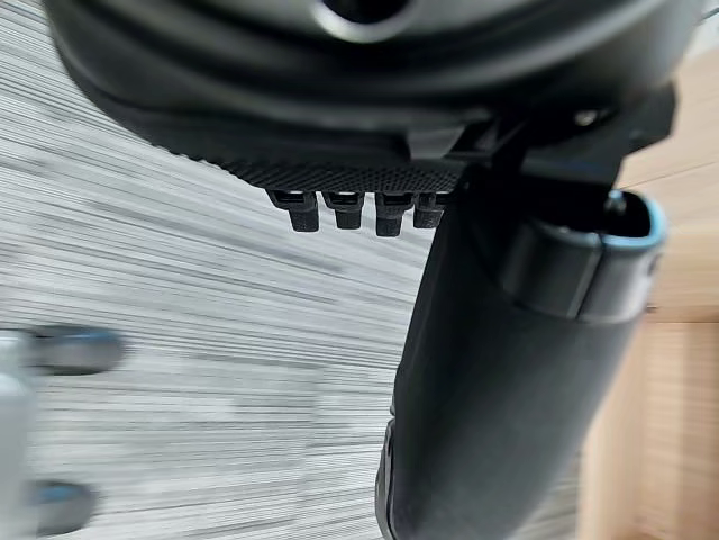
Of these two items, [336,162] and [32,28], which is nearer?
[336,162]

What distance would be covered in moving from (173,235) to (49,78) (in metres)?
0.27

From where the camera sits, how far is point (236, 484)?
582 mm

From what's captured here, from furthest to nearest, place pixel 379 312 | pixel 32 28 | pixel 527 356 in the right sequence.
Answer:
pixel 379 312 > pixel 32 28 > pixel 527 356

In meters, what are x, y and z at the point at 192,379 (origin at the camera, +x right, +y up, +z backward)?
(-0.299, -0.154, -0.551)

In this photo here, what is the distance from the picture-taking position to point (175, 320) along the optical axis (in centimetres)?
54.1

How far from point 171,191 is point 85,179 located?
4.26 inches

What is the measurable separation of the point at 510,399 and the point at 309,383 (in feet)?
2.19

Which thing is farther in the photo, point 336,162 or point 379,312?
point 379,312

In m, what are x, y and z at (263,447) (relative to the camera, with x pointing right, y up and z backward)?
(-0.204, -0.294, -0.614)

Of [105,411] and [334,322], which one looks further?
[334,322]

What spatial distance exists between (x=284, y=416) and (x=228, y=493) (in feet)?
0.48

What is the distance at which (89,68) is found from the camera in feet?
0.14

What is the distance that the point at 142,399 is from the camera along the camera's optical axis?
510 mm

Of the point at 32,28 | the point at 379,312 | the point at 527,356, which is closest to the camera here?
the point at 527,356

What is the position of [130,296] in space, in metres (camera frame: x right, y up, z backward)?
(-0.370, -0.016, -0.510)

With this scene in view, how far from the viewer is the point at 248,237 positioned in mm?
617

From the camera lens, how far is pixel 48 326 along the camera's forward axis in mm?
454

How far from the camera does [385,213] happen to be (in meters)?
0.13

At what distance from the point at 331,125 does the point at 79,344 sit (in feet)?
1.96

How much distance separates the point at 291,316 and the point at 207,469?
28.8 cm

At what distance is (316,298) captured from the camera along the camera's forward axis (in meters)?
0.69

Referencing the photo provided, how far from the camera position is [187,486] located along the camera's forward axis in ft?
1.76
